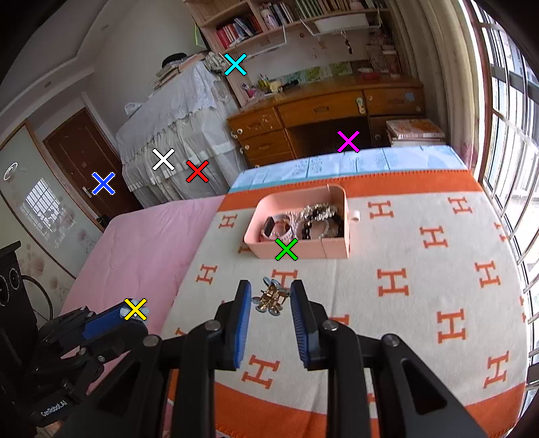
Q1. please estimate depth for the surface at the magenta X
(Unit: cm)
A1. 133 cm

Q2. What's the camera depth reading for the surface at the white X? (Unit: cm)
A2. 145 cm

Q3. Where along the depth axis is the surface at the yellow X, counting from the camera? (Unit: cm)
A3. 12 cm

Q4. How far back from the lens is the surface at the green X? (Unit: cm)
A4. 34 cm

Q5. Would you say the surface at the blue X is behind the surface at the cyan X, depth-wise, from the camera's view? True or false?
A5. true

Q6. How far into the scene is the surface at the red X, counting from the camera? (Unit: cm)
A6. 145 cm

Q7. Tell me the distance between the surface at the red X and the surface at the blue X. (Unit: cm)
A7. 219 cm

